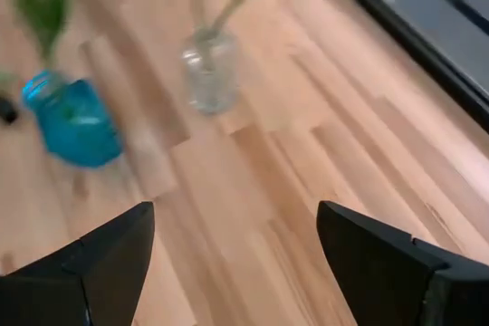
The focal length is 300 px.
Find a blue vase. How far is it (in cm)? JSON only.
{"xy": [66, 105], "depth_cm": 27.7}
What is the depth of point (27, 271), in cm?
6.0
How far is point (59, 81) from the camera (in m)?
0.273
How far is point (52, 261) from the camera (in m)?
0.064
